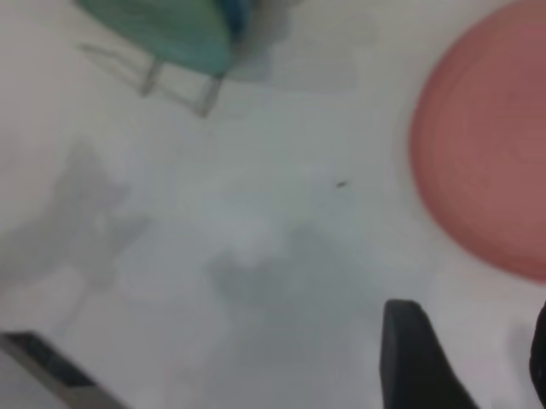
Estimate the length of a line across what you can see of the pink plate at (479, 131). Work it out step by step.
Actual size ~ 16.6 cm
Edges: (478, 25), (478, 255)
Size in pixels = 255 - 25 = 230 px
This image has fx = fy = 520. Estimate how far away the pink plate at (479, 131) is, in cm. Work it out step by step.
Distance = focal length * actual size / size in pixels = 520 * 16.6 / 230 = 37.5 cm
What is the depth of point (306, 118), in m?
0.435
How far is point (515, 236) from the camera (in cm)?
33.6
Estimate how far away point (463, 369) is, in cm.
33.3
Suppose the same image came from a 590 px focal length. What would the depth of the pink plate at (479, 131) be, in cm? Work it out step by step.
Distance = focal length * actual size / size in pixels = 590 * 16.6 / 230 = 42.6 cm
